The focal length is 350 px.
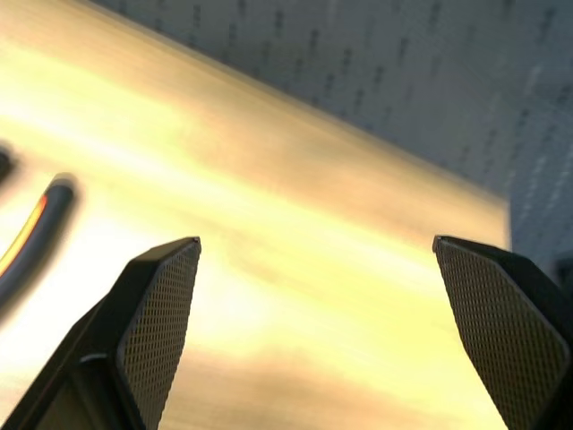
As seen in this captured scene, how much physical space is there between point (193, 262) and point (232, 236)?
0.122m

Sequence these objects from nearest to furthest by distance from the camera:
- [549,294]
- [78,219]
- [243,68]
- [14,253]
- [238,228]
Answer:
[549,294] → [14,253] → [78,219] → [238,228] → [243,68]

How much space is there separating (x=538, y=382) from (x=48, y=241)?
0.196 metres

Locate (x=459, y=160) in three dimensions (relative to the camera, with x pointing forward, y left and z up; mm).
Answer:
(301, -152, 47)

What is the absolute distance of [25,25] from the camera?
0.718 feet

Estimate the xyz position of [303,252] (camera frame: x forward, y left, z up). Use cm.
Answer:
(23.7, -1.4, -2.5)

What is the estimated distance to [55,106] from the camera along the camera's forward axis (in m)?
0.208

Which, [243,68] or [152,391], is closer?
[152,391]

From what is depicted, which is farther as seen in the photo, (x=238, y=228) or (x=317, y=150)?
(x=317, y=150)

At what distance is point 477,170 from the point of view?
12.09 inches

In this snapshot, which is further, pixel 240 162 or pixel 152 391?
pixel 240 162

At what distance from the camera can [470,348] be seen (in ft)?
0.276

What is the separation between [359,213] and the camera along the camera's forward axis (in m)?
0.270

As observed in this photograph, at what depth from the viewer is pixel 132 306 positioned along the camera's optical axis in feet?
0.209

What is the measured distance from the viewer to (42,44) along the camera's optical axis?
0.219 metres

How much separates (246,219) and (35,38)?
17.4 cm

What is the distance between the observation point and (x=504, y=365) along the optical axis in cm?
7.1

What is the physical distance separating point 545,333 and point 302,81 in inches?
9.26

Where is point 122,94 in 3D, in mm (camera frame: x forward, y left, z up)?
(229, 104, 79)

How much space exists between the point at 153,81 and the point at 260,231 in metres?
0.128

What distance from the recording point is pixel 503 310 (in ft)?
0.234

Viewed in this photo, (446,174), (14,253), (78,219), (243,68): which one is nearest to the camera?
(14,253)

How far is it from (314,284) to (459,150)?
0.171 metres
